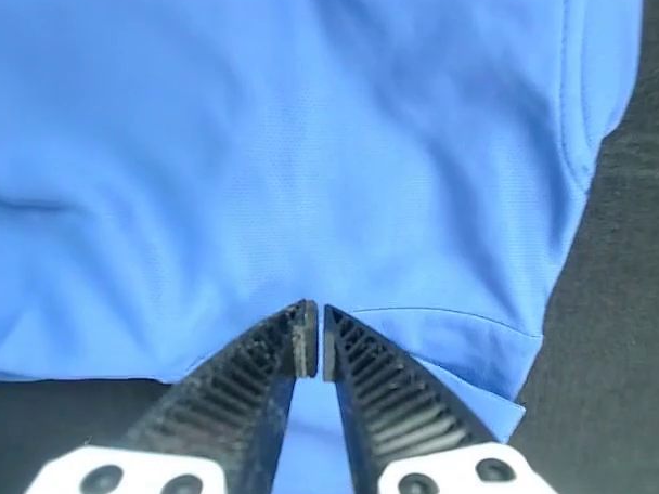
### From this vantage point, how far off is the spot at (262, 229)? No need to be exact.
The depth is 7 in.

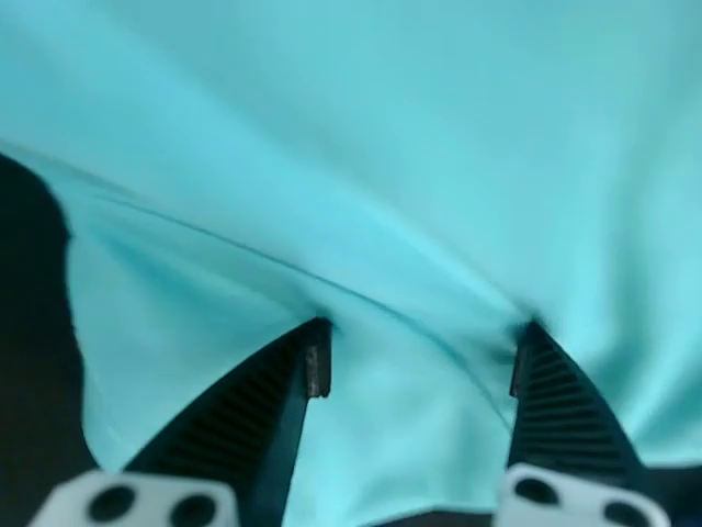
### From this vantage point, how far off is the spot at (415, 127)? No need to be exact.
The depth is 4 in.

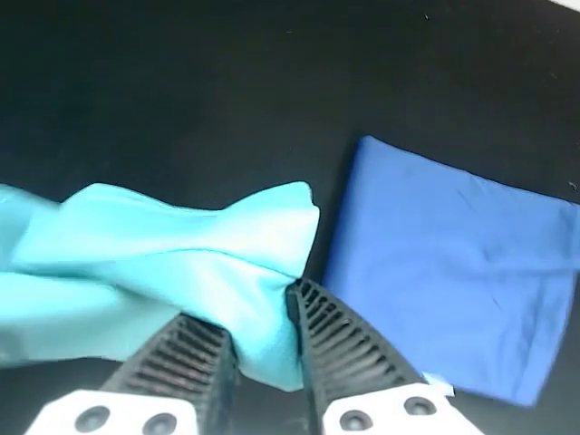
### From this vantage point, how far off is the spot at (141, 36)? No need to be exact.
The depth is 12 in.

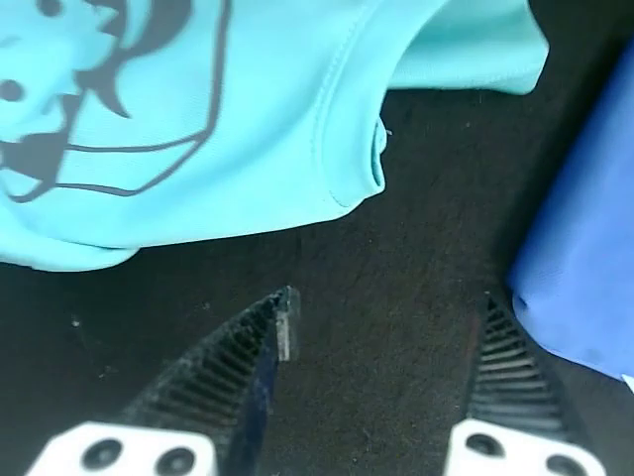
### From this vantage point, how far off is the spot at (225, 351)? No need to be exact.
The depth is 4 in.

